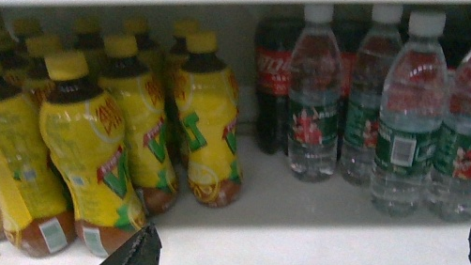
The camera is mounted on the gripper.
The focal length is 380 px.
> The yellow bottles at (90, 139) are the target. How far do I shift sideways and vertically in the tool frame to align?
left: 6.5 inches, down: 3.0 inches
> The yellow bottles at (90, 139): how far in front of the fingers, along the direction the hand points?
around 8.0 inches
